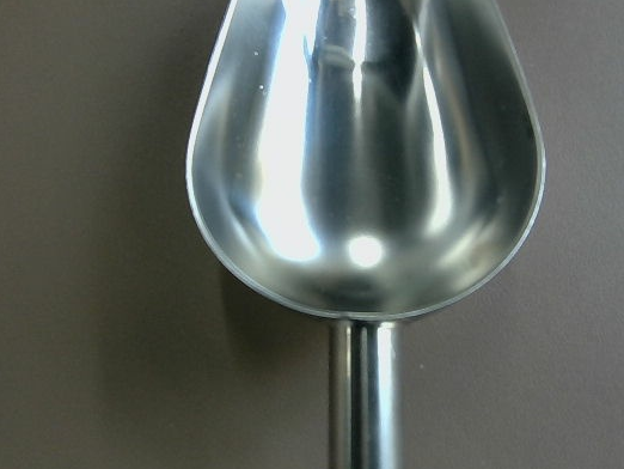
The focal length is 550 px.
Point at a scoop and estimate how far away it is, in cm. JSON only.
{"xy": [365, 163], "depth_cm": 18.3}
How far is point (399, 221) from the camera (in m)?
0.176
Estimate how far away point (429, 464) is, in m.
0.175
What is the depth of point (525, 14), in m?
0.202
